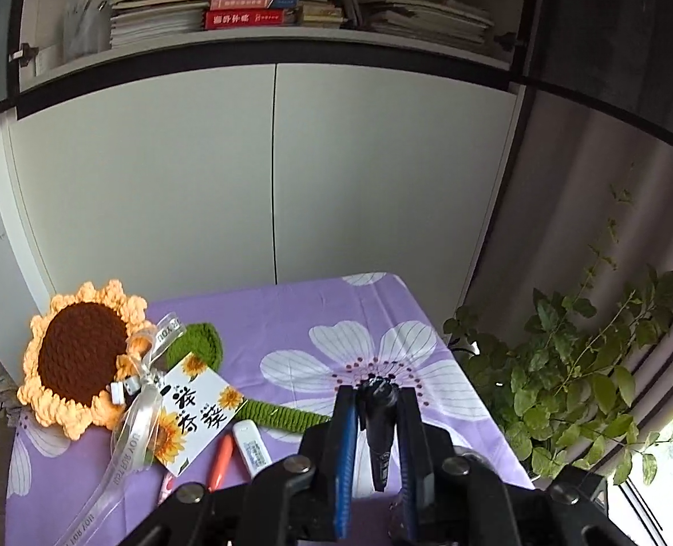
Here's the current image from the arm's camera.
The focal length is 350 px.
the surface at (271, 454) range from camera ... 11.8 inches
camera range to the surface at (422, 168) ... 27.5 inches
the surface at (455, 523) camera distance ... 2.2 inches
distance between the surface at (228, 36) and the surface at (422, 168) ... 18.3 inches
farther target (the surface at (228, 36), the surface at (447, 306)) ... the surface at (447, 306)
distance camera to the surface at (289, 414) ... 12.4 inches
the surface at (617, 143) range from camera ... 18.9 inches
